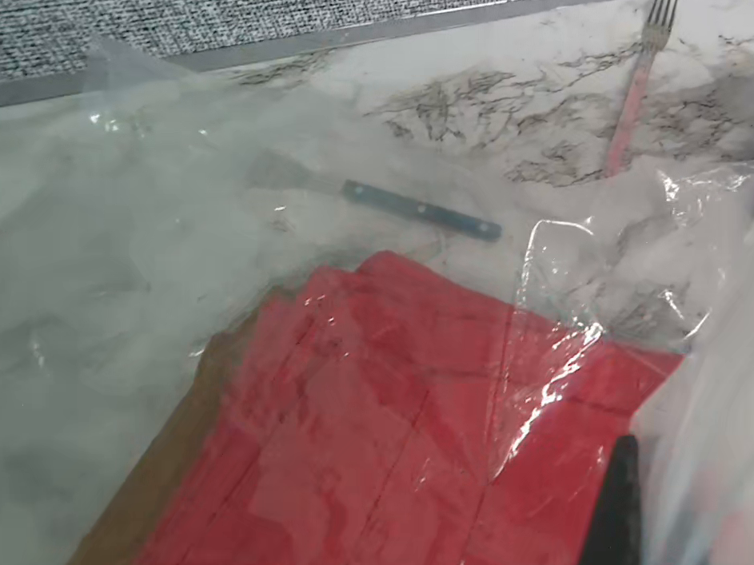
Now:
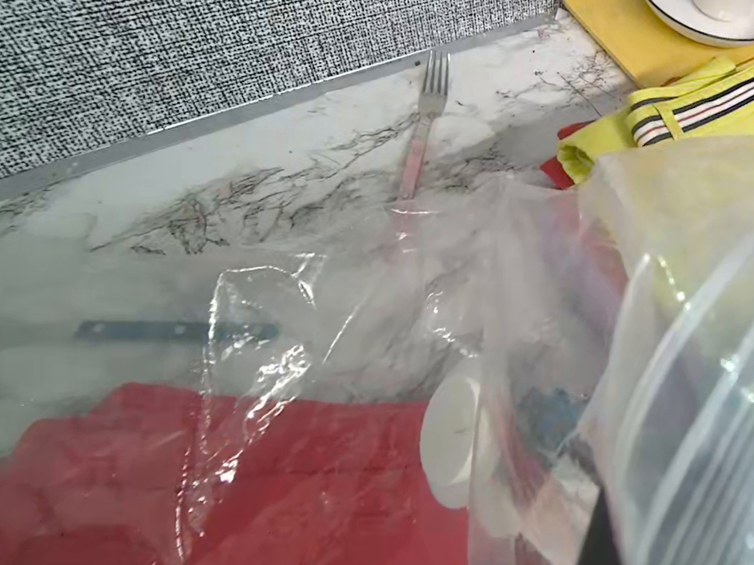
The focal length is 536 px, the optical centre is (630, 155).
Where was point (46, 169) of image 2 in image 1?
[325, 34]
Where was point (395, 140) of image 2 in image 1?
[617, 67]
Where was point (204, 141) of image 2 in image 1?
[451, 34]
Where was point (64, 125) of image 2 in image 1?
out of view
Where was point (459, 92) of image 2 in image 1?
[682, 29]
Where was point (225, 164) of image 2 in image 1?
[466, 60]
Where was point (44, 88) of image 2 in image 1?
out of view
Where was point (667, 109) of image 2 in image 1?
out of view
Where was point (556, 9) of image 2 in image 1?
out of view
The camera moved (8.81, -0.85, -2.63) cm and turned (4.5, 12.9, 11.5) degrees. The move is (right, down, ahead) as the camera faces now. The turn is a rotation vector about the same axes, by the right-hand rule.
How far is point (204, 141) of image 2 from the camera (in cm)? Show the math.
In image 1: (451, 34)
Lens distortion: small
Without the rotation = (451, 34) rotated by (-4.5, -12.9, -11.5) degrees = (288, 121)
Shift in x = 288 - 204 = 84 px
Pixels from centre = 288 - 630 = -342 px
Depth = (focal length * move right - pixels from centre * move ahead) / shift = (536 * 8.81 - (-342) * (-2.63)) / 84 = (4722.16 - 899.46) / 84 = 3822.7 / 84 = 45.5 cm
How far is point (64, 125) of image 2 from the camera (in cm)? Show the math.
In image 1: out of view, so can't triangulate
Depth by eye ≈ 42.3 cm
